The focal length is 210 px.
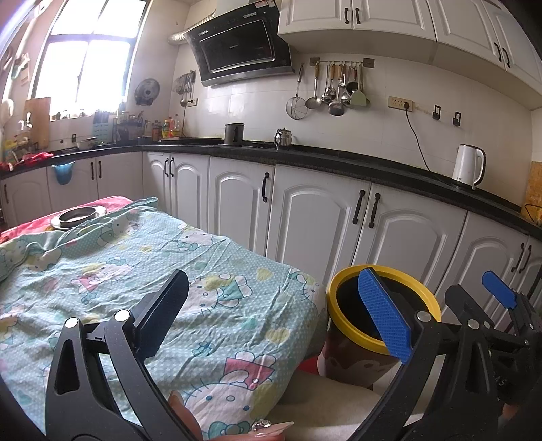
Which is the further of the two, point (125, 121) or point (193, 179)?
point (125, 121)

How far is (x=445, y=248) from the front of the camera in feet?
1.821

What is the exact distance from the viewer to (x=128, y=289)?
0.252 metres

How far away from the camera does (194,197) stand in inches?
46.42

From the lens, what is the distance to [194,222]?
1.232 metres

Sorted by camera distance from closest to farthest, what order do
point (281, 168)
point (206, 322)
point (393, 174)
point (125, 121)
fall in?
point (206, 322)
point (393, 174)
point (281, 168)
point (125, 121)

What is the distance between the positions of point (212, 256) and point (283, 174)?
1.792ft

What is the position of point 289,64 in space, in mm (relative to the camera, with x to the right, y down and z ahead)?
(123, -1001, 1119)

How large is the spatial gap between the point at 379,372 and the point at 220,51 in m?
2.003

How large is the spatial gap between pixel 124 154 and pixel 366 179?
1623 millimetres

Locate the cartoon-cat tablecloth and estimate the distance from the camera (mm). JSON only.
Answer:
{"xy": [136, 271], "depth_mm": 294}

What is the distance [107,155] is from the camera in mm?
1153

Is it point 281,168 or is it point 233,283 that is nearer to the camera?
point 233,283

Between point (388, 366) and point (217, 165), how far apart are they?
105.1 centimetres

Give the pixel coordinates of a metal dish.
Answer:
(79, 216)

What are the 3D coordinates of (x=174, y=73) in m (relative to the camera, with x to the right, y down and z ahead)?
(-1.124, -1.665, 1.823)

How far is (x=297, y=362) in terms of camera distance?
8.29 inches

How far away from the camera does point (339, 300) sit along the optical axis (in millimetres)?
451

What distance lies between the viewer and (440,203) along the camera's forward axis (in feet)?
1.782
